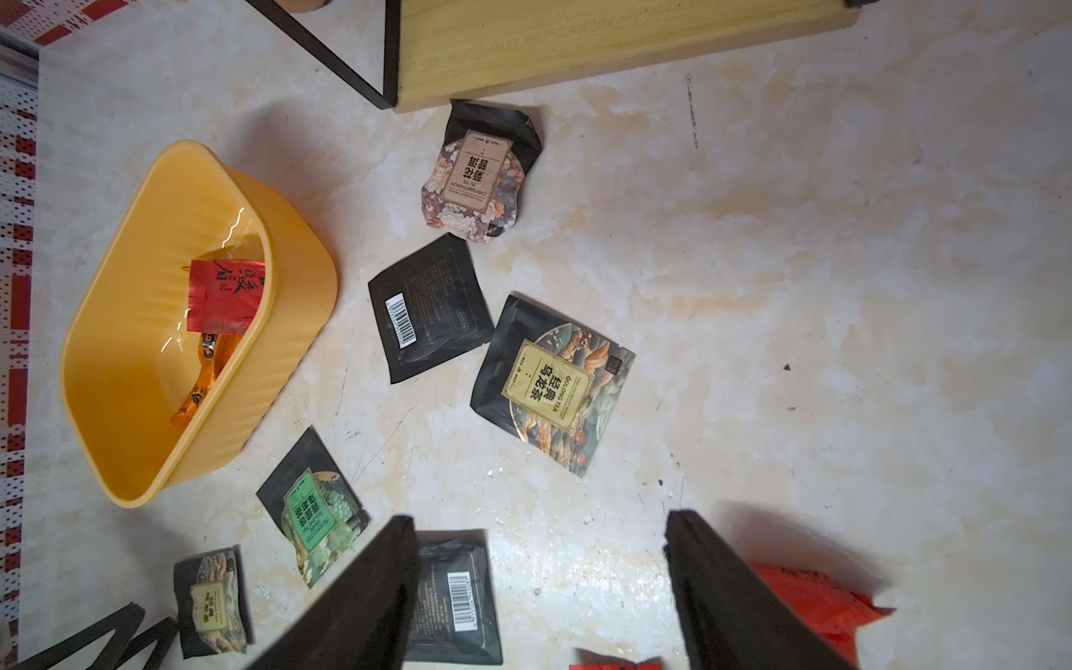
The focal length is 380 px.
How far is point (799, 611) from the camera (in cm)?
16.9
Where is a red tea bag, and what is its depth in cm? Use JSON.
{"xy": [225, 282], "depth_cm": 29.8}
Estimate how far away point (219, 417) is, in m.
0.27
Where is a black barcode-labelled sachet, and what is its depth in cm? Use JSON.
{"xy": [459, 584], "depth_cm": 25.9}
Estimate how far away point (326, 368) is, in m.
0.31
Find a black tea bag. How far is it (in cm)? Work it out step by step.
Position in the image: (430, 308)
Opposite edges: (410, 255), (444, 361)
Size in pixels = sqrt((444 - 410)**2 + (361 - 255)**2) = 111 px
Physical size ~ 8.0 cm
Distance = focal length * physical size / size in pixels = 380 * 8.0 / 111 = 27.4 cm
